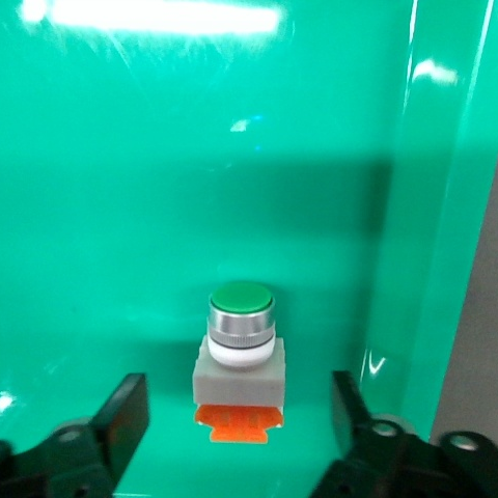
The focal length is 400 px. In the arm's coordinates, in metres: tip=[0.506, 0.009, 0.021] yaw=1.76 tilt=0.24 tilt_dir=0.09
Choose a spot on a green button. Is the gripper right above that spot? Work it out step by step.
Green button: at (239, 353)
Going straight down, the gripper lands at: (240, 405)
Offset right in the picture ≈ 0.001 m
Offset up in the picture ≈ 0.025 m
Picture right, in the arm's axes = (cos(yaw), sin(yaw)) = (cos(1.76), sin(1.76)) = (-0.188, 0.982)
Picture up, in the arm's axes = (-sin(yaw), cos(yaw)) = (-0.982, -0.188)
Move = offset right × picture right + offset up × picture up = 0.001 × (-0.188, 0.982) + 0.025 × (-0.982, -0.188) = (-0.025, -0.004) m
New position = tip + move = (0.506, 0.009) + (-0.025, -0.004) = (0.481, 0.005) m
Distance to move = √((-0.025)² + (-0.004)²) = 0.025 m
Lined up (within 0.02 m)? 0.025 ≥ 0.02, so no
